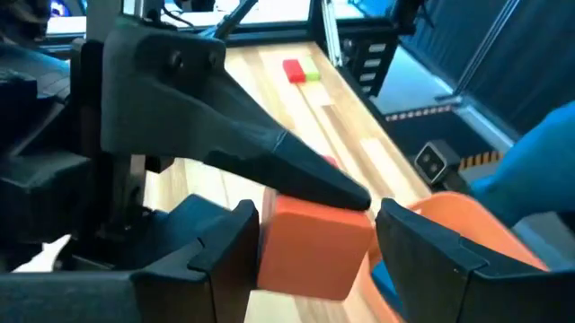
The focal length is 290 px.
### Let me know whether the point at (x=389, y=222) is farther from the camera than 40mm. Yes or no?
Yes

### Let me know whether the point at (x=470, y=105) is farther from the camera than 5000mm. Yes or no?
No

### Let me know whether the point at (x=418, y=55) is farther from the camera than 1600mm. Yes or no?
Yes

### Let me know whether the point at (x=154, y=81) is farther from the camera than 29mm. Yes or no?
Yes

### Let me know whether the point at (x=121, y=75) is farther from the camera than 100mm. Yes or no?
No

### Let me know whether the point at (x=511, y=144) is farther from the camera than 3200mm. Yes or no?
No

